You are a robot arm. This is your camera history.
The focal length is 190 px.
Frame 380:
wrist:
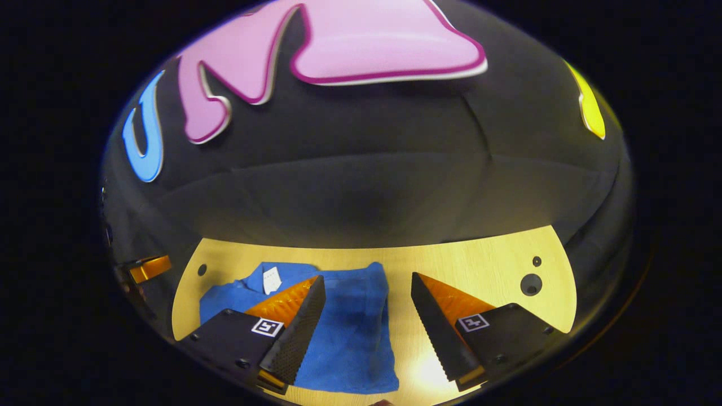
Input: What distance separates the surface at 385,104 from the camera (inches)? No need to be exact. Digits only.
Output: 6
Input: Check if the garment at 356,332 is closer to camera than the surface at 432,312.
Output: nope
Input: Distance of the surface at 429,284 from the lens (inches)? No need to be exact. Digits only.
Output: 5
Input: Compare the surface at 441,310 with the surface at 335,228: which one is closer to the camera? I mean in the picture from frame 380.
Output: surface at 441,310
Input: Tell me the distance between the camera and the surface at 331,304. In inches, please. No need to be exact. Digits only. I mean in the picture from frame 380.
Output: 10
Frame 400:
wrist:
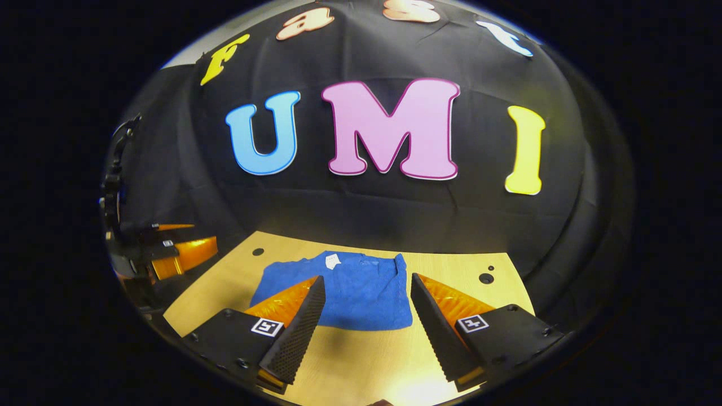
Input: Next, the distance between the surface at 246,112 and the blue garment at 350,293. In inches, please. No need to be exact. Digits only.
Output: 29
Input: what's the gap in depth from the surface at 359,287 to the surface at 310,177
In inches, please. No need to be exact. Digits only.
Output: 3
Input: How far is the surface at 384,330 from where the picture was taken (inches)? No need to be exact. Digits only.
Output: 13
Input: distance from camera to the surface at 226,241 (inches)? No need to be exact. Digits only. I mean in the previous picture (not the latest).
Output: 18
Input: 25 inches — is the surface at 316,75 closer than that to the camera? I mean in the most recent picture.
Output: yep
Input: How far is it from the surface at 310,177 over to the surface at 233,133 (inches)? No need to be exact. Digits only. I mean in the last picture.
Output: 15
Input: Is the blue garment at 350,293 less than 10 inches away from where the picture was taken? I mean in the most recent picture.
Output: nope
